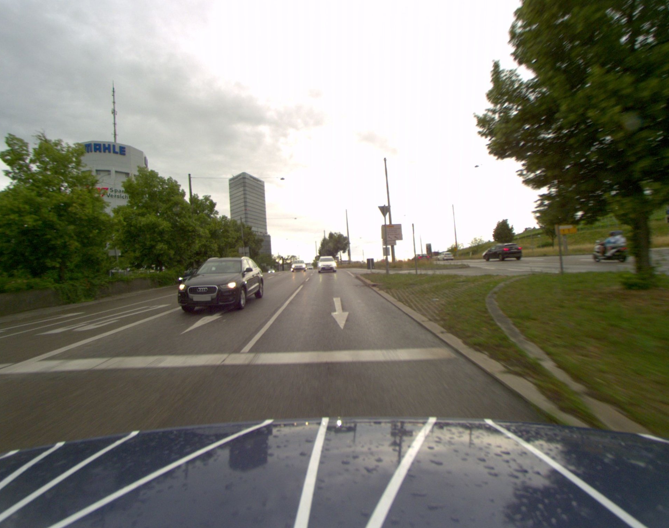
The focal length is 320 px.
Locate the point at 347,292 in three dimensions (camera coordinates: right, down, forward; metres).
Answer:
(0.51, 1.18, 13.03)

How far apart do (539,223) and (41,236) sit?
1944 centimetres

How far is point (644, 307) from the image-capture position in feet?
21.4

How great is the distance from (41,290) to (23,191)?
4.16m

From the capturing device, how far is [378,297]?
1140 cm

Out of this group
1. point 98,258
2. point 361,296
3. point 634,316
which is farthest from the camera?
point 98,258

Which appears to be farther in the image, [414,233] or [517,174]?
[414,233]

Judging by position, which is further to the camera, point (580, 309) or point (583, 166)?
point (583, 166)

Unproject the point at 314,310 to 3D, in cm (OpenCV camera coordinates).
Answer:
(-62, 140, 957)

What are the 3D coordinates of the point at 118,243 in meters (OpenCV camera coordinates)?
(-16.67, -1.57, 23.91)

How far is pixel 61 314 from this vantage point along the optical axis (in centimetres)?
1273

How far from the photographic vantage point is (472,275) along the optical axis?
1591 centimetres

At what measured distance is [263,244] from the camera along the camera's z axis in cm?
6619

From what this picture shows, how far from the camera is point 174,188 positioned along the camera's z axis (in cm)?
2582

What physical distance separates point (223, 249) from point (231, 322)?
2942 centimetres

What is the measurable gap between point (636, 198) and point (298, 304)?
358 inches

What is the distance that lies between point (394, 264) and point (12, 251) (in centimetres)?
2472

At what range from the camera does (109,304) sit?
48.9 ft

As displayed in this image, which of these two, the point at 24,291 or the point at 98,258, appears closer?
the point at 24,291

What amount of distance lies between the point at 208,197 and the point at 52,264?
78.0 ft

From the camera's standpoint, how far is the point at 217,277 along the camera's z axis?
946cm

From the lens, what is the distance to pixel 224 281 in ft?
29.9

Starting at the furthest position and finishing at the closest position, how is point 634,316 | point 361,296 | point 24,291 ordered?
point 24,291 > point 361,296 > point 634,316
